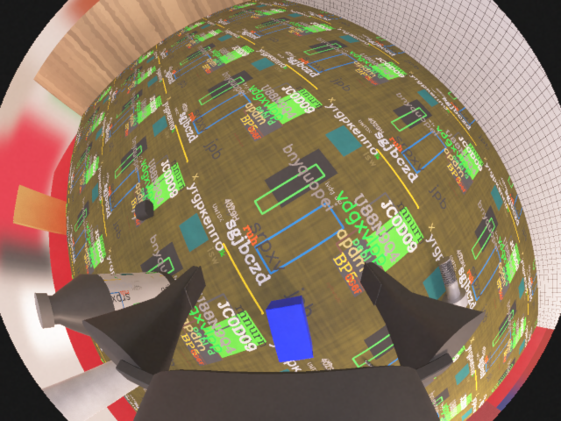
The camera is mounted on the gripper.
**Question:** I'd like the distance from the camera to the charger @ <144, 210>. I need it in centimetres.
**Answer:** Approximately 22 cm.

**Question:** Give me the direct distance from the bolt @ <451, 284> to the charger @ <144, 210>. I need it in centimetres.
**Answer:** ~43 cm

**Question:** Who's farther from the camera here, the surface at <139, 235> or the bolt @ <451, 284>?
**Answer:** The surface at <139, 235>.

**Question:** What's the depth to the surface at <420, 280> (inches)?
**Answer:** It's roughly 7 in from the lens.

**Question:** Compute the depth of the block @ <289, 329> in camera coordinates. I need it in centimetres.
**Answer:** It's roughly 16 cm from the lens.

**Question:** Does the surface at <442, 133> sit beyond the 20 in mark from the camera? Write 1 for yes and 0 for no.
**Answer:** 0

